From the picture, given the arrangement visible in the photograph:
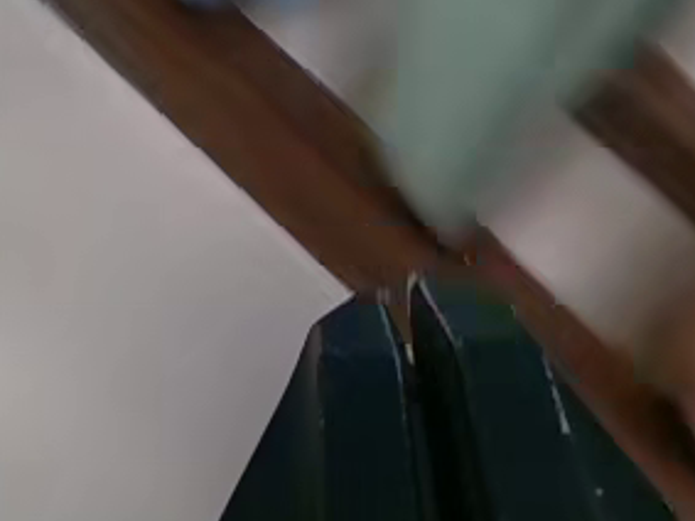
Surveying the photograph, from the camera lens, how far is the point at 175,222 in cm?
20.8

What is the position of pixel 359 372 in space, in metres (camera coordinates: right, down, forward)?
(0.001, 0.009, 0.075)

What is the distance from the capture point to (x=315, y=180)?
207 millimetres

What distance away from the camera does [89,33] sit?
21.7cm

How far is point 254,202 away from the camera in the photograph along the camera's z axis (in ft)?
0.70

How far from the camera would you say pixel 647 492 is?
66 millimetres

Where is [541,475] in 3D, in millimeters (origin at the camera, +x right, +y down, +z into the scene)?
(13, 14, 64)

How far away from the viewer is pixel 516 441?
0.07 m

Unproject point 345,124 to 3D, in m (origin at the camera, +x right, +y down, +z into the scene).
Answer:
(-0.001, -0.030, 0.216)

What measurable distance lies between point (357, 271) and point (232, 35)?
0.06 m

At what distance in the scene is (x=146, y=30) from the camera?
0.21 m

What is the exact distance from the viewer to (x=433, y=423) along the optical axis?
75mm

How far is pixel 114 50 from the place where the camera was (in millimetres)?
217
